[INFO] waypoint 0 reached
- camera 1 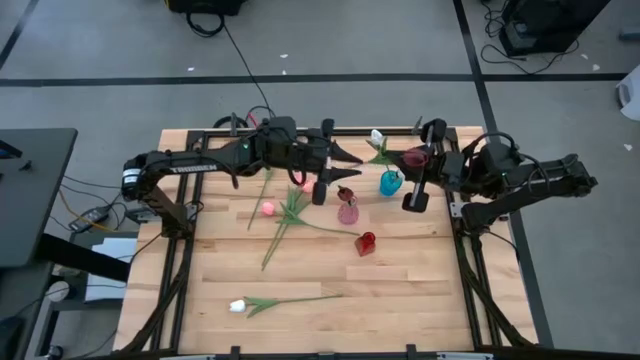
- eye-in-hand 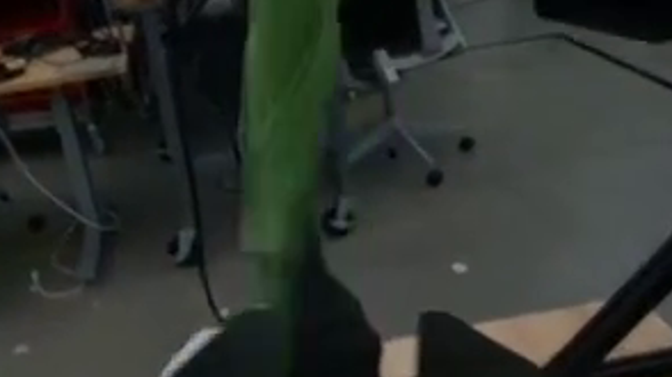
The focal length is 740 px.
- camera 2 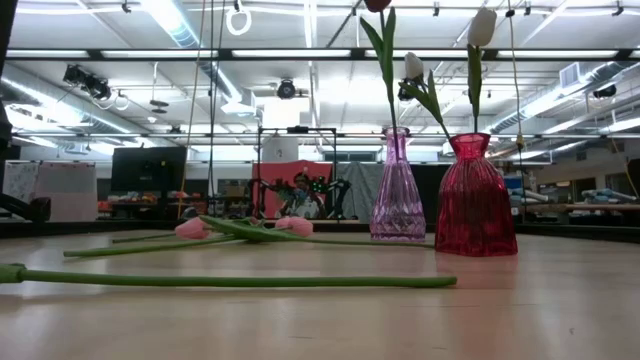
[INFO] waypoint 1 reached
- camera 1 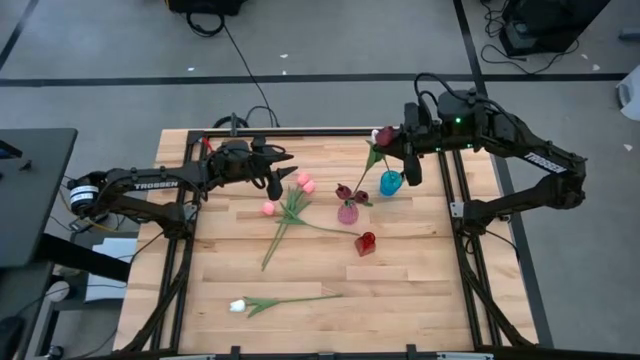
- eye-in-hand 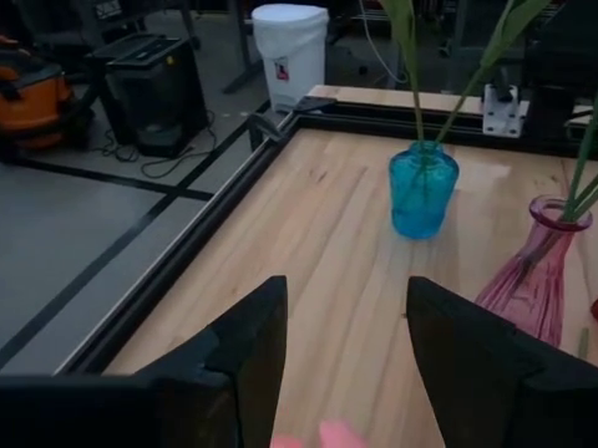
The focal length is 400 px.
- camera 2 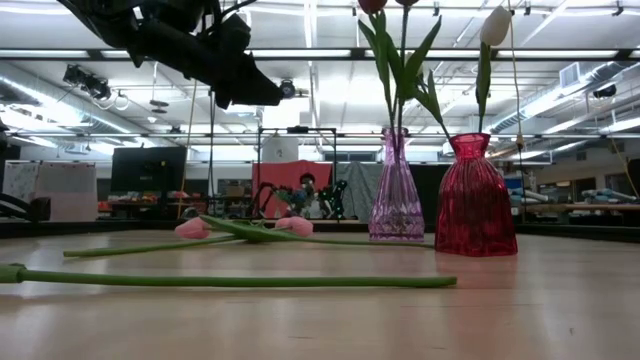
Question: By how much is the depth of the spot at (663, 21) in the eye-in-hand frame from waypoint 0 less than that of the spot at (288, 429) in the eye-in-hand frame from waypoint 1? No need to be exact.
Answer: 0.1 m

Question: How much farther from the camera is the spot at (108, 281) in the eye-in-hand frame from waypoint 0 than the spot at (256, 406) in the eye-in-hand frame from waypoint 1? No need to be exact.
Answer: 2.5 m

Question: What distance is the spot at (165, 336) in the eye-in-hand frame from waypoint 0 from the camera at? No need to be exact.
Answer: 2.3 m

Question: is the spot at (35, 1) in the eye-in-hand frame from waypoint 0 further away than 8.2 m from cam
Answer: Nope

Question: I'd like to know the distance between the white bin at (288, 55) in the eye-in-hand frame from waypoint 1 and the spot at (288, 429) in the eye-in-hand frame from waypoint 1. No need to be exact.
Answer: 2.4 m

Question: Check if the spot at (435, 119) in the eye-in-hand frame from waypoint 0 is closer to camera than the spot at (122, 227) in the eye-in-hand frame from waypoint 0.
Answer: Nope

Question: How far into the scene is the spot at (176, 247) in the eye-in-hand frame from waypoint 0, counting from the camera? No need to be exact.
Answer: 2.8 m

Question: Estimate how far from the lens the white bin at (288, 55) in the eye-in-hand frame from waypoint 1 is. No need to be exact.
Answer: 2.4 m

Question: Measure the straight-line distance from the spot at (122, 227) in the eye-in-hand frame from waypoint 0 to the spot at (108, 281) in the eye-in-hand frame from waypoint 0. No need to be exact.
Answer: 0.4 m

